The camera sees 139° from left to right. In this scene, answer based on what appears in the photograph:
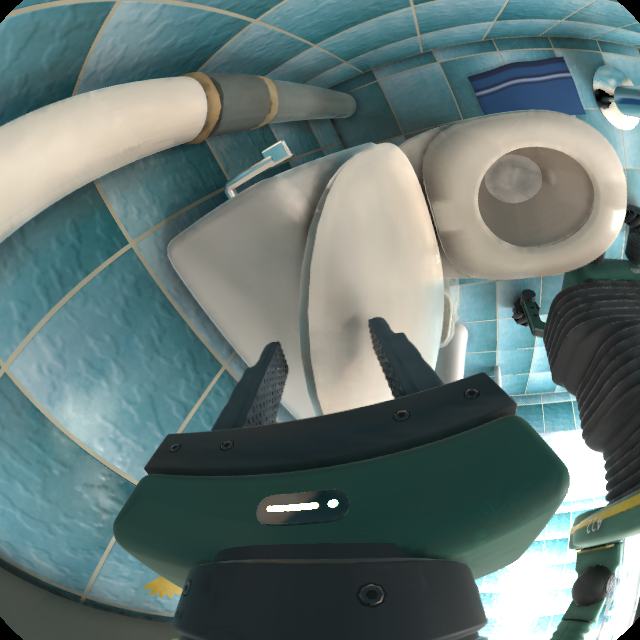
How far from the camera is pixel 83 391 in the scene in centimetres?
18.0

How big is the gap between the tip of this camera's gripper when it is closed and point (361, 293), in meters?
0.048

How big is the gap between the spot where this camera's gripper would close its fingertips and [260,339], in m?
0.130

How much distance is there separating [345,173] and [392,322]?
0.142m

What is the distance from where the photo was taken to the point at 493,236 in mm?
431

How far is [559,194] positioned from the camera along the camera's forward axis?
393 millimetres

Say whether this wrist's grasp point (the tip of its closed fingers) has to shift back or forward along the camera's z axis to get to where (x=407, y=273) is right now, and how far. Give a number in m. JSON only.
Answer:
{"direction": "forward", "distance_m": 0.110}

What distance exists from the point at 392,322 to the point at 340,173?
143 mm

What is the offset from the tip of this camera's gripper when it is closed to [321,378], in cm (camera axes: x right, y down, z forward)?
(-0.4, 1.6, -3.2)

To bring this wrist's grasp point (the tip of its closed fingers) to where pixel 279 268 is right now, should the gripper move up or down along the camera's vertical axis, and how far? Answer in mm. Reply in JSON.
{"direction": "up", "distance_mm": 60}

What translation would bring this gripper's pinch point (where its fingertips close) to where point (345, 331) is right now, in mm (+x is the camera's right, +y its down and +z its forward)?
(12, -10, -10)

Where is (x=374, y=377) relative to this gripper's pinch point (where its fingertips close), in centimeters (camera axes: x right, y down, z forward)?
(4.0, 2.9, 2.5)

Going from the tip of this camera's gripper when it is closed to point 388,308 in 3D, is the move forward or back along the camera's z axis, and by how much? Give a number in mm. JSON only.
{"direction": "forward", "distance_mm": 54}

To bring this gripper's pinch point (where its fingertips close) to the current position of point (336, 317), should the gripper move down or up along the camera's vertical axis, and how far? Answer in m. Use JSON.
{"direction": "up", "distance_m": 0.020}

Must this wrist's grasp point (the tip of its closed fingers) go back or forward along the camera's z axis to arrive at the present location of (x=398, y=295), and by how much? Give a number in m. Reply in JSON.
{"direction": "forward", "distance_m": 0.079}

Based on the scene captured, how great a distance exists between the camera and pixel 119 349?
0.726 ft

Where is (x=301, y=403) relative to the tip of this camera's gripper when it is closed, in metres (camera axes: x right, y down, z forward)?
(-0.032, 0.103, 0.185)

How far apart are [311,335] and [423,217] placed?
360 millimetres

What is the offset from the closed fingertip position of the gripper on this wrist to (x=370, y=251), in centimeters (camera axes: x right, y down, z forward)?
(3.8, -7.6, 2.9)

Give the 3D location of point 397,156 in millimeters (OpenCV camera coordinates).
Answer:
(113, -238, 320)
